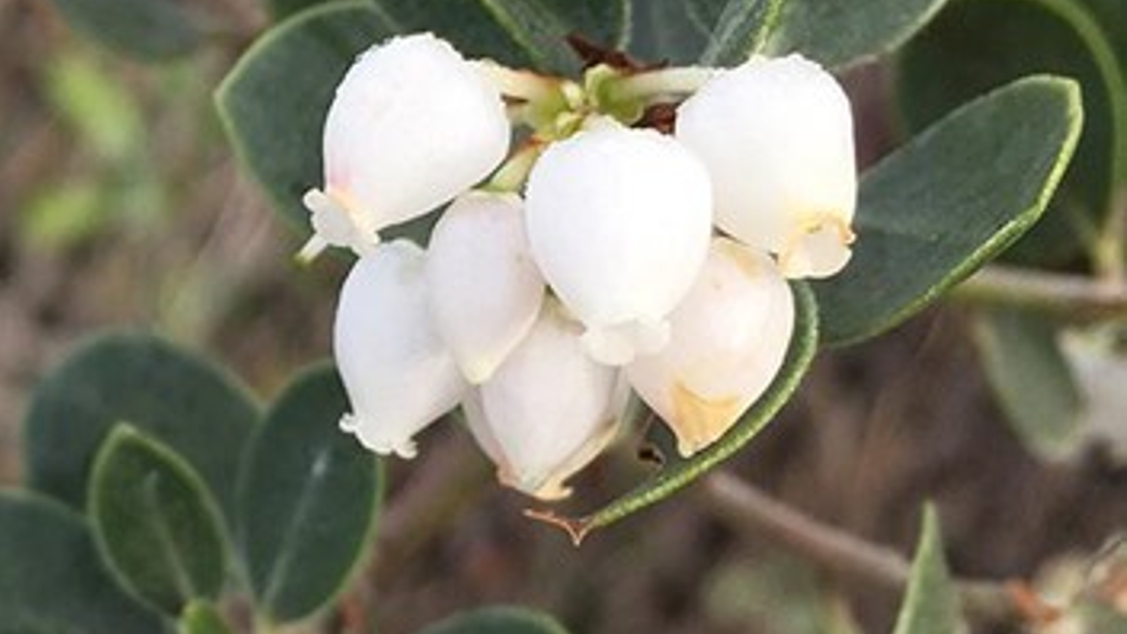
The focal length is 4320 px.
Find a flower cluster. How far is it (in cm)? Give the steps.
Location: (574, 244)
Edges: (344, 283), (856, 193)
Size in the image = sqrt((856 - 344)^2 + (283 - 193)^2) = 520 px
Real size ≈ 3.0 cm
Depth = focal length * real size / size in the image = 4320 * 3.0 / 520 = 24.9 cm
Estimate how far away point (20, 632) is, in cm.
31.8
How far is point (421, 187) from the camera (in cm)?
25.3
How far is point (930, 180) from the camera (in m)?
0.269
